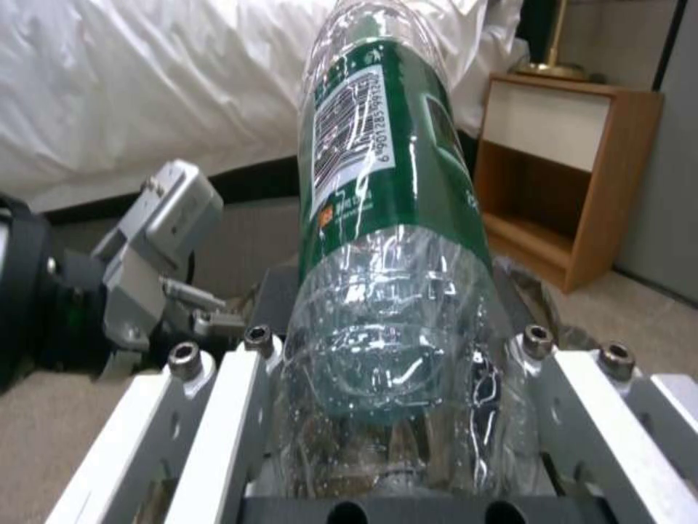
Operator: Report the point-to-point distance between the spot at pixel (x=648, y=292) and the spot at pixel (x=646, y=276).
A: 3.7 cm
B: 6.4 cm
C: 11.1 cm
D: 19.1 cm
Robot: B
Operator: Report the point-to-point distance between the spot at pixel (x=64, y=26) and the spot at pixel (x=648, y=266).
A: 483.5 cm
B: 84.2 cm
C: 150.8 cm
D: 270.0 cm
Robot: C
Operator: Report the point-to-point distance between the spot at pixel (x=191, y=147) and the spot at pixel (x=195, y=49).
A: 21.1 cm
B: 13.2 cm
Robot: B
